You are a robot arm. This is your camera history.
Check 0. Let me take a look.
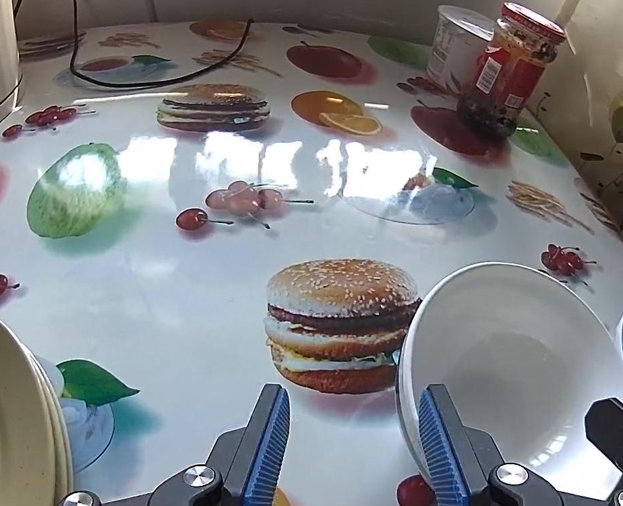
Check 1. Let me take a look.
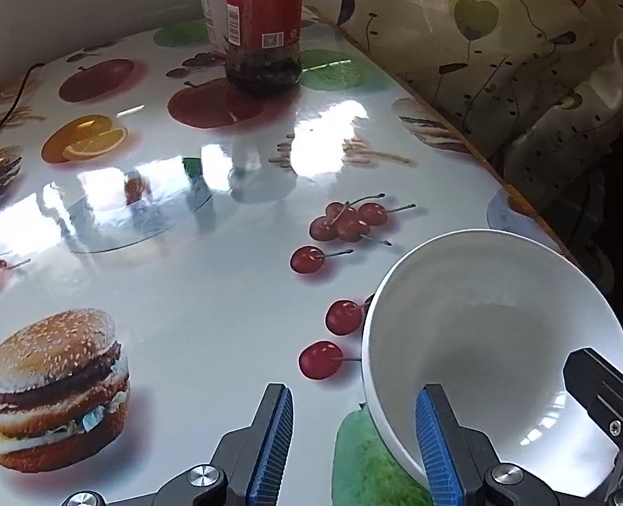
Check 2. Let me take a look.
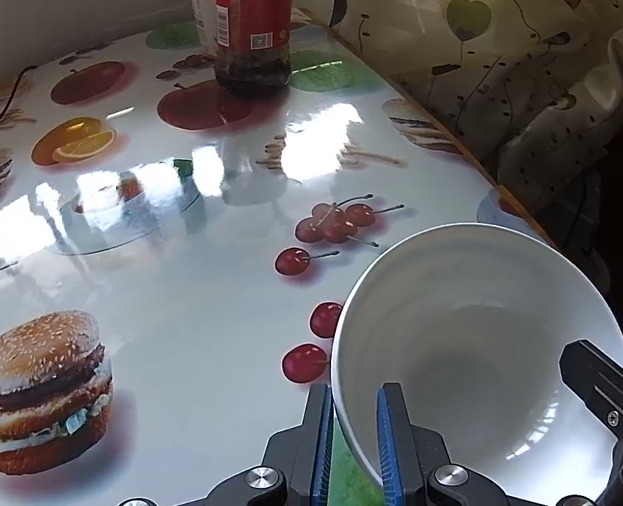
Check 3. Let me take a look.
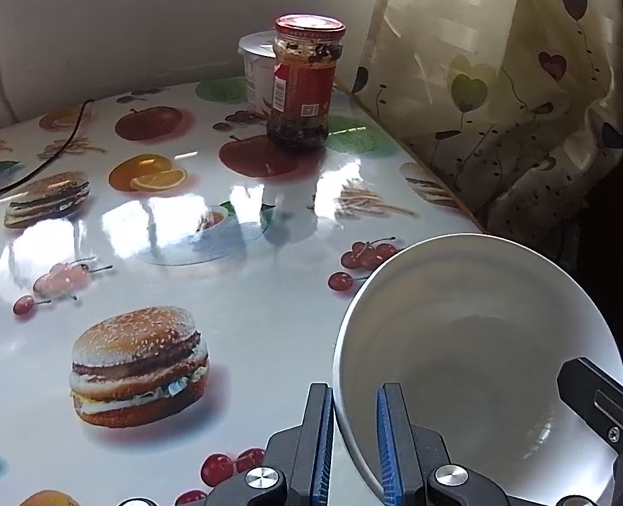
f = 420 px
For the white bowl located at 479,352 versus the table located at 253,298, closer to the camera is the white bowl.
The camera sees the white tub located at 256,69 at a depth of 430 mm.
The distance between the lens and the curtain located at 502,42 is 433 mm.
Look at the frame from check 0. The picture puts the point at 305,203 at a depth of 274 mm.
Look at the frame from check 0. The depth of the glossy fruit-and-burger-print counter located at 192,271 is 226 mm.
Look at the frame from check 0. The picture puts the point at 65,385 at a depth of 171 mm.
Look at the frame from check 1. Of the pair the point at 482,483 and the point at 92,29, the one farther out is the point at 92,29.
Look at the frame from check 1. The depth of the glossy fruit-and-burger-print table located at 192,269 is 220 mm.
